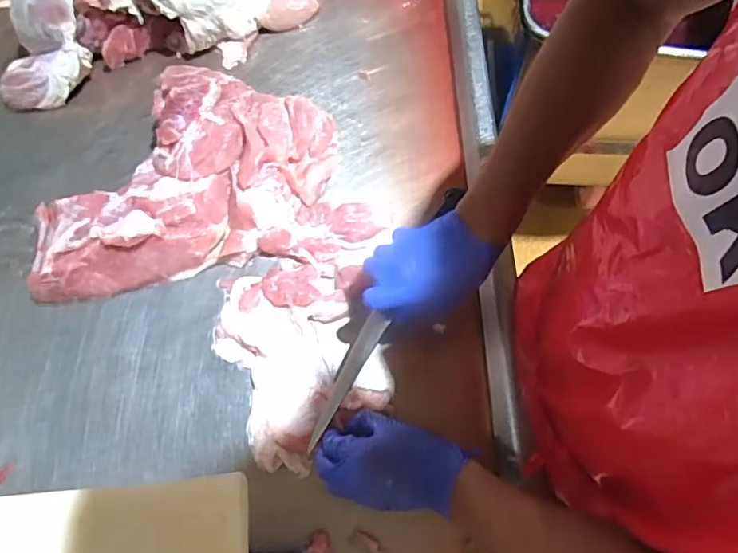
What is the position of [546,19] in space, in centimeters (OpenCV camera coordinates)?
(53.8, -77.8, 156.7)

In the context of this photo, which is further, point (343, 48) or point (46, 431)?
point (343, 48)

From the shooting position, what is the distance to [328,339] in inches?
23.26

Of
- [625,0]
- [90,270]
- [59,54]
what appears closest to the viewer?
[625,0]

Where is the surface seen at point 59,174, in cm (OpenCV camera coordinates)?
(-40.6, -13.5, 68.0)

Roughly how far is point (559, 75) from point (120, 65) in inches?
24.43

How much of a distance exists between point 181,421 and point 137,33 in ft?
1.770

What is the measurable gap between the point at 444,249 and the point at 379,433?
7.09 inches

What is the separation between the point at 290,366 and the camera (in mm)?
570

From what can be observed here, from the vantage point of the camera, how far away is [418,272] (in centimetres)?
49.2

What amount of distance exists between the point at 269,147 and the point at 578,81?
0.348 metres

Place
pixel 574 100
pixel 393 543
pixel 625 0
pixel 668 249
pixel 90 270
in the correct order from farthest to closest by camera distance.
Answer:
pixel 90 270
pixel 393 543
pixel 574 100
pixel 625 0
pixel 668 249

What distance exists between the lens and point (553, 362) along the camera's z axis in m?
0.406

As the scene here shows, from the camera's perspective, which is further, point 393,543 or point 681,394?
point 393,543

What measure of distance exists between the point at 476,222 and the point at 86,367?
46.1 centimetres

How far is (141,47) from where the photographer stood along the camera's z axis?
29.06 inches

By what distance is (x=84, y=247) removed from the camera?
582 millimetres

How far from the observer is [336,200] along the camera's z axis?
0.648 metres

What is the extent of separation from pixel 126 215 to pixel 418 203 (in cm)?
34.0

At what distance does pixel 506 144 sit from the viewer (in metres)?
0.446

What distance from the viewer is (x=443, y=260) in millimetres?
481

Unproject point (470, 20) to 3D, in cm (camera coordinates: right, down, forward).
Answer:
(14.3, -36.3, 73.3)

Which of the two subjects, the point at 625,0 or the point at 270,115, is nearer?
the point at 625,0
